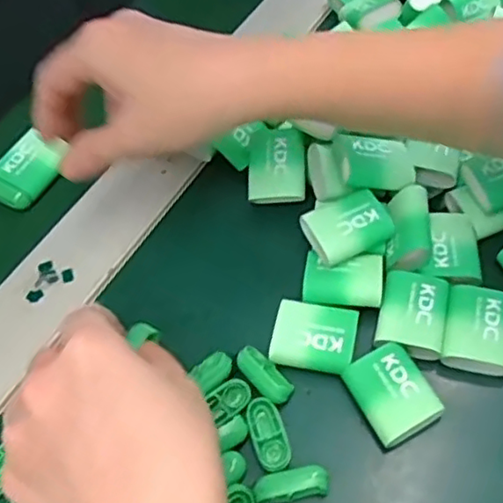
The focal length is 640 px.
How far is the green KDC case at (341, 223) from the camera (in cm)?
34.8
